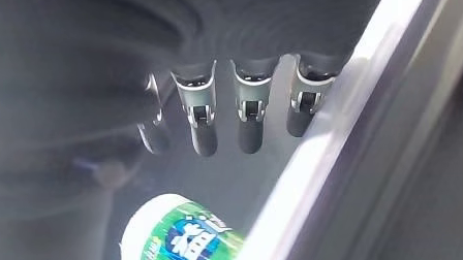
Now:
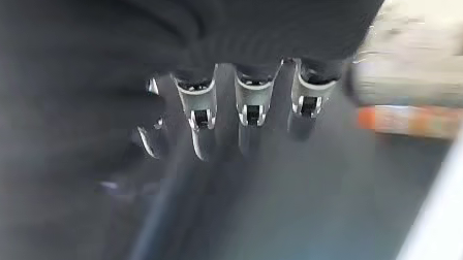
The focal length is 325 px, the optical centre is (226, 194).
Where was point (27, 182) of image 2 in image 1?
on the gripper
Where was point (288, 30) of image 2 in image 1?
on the gripper
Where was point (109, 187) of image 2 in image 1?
on the gripper
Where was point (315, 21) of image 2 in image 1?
on the gripper
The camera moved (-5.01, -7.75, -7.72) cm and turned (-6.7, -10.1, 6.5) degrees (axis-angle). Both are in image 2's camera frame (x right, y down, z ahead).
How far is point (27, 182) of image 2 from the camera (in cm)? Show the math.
Same point in image 1: it moves with the camera, so can't triangulate
Depth ≈ 5.6 cm
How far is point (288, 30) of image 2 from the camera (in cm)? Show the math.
Same point in image 1: it moves with the camera, so can't triangulate
Depth ≈ 6.7 cm
